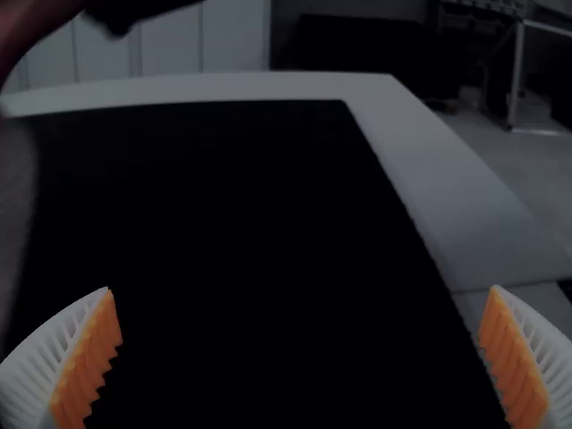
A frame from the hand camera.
Of the pair the spot at pixel (x=323, y=101) and the spot at pixel (x=531, y=37), the one farther out is the spot at pixel (x=531, y=37).
Looking through the camera, the spot at pixel (x=536, y=197) is about 7.4ft away.
In the depth comparison of the spot at pixel (x=21, y=70) and the spot at pixel (x=28, y=136), the closer one is the spot at pixel (x=28, y=136).
The camera depth at the spot at pixel (x=506, y=168) is 8.3ft.
